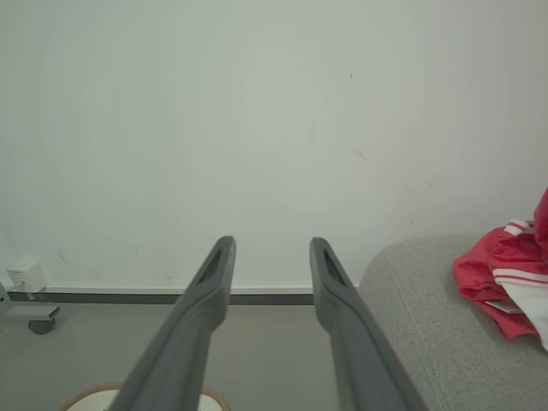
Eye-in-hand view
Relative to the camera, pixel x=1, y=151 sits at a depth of 74.8 cm.
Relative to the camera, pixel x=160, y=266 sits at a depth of 82.2 cm.
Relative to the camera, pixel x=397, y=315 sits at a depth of 33.5 cm.
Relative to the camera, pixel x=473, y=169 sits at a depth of 61.9 cm.
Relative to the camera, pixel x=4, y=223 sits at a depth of 83.5 cm.
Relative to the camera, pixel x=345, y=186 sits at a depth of 66.9 cm.
